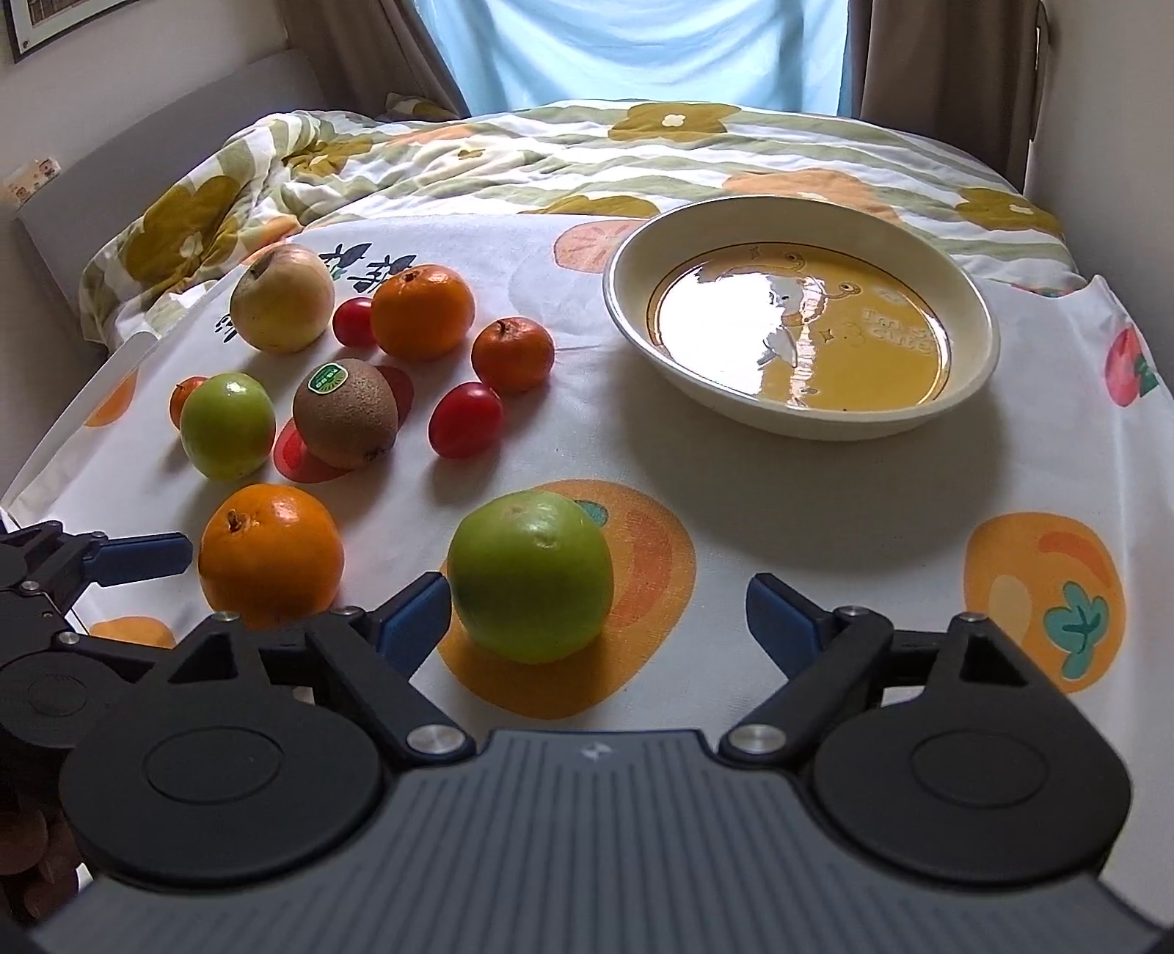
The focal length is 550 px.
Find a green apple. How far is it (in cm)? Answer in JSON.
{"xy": [532, 584], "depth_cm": 15.0}
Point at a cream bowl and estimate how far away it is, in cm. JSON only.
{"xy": [670, 240], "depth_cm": 29.8}
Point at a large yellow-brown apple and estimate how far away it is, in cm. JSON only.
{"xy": [283, 303], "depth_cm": 28.0}
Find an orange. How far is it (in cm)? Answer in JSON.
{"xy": [271, 548], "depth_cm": 16.3}
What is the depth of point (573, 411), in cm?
24.8
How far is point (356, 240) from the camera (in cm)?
42.1
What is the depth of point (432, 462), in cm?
23.8
